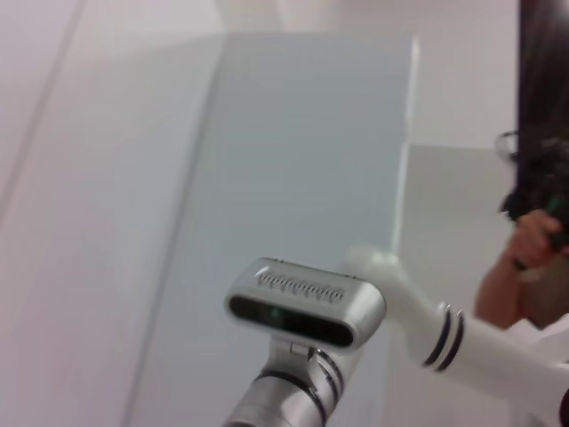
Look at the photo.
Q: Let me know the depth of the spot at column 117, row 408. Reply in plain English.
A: About 33.0 inches.
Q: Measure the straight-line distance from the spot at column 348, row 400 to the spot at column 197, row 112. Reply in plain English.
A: About 23.5 inches, straight-line.
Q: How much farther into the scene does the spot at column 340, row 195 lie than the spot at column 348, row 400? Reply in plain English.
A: Estimated 5.4 inches.
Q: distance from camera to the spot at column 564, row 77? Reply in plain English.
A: Around 150.6 inches.
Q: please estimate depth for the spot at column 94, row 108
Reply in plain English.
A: Looks like 29.1 inches.
